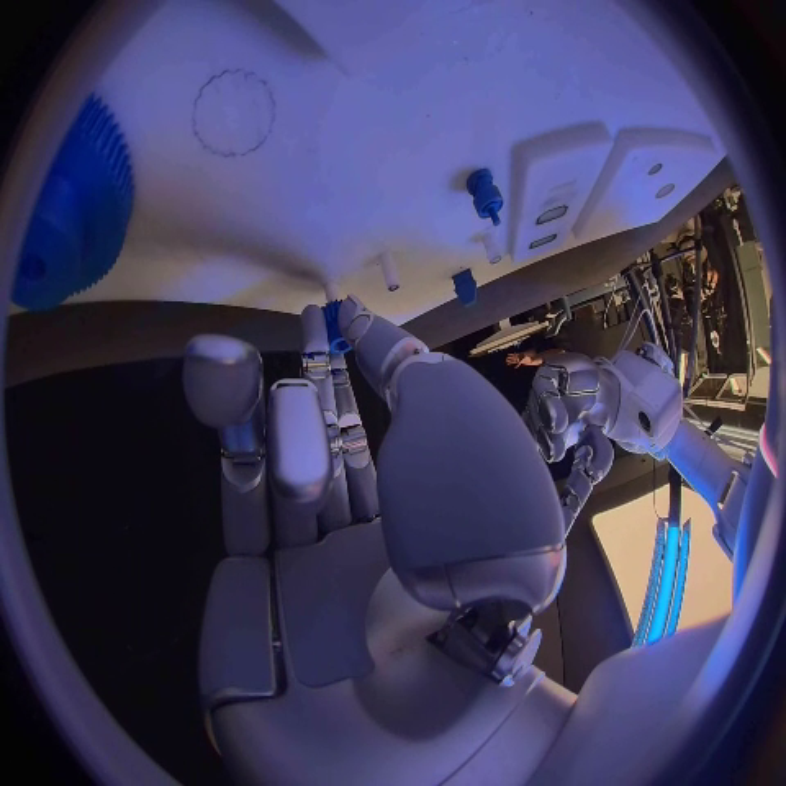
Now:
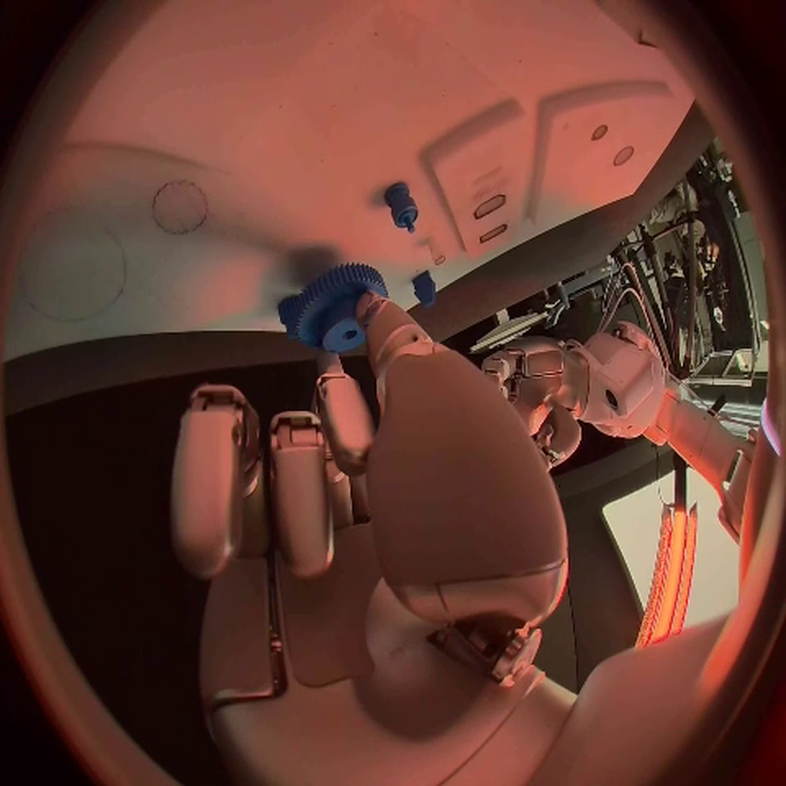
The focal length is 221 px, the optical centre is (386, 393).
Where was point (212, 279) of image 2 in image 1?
[247, 236]
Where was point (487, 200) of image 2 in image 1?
[552, 208]
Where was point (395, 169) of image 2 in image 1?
[487, 158]
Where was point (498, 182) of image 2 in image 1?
[568, 194]
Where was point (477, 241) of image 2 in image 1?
[527, 246]
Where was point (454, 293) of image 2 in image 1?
[482, 295]
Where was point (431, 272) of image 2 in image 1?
[473, 271]
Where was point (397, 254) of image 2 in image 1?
[451, 247]
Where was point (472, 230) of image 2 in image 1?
[529, 234]
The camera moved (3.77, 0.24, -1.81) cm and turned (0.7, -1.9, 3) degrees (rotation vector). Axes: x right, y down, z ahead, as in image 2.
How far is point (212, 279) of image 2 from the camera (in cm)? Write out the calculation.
Match in image 1: (247, 236)
Lens distortion: too large to triangulate
Depth ≈ 9.2 cm
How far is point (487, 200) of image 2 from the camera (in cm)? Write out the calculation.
Match in image 1: (552, 208)
Lens distortion: too large to triangulate
Depth ≈ 11.3 cm
